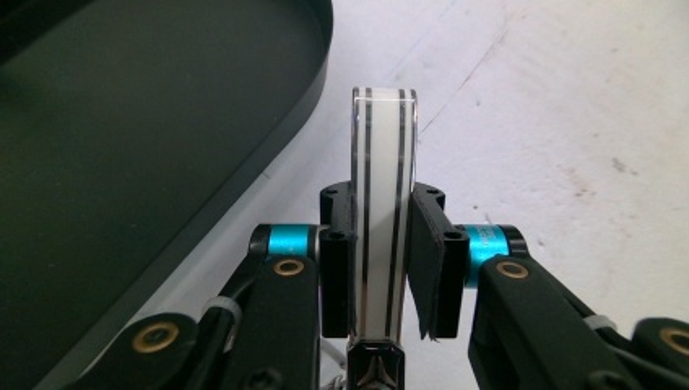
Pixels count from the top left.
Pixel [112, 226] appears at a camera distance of 6 inches.
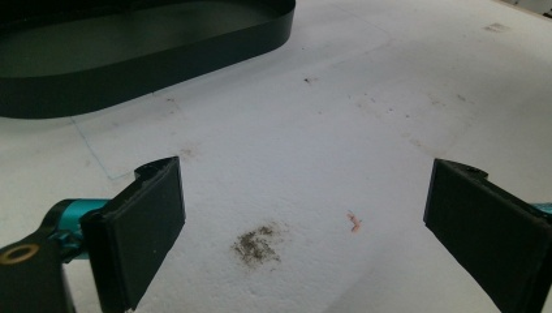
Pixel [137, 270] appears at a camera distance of 3 inches.
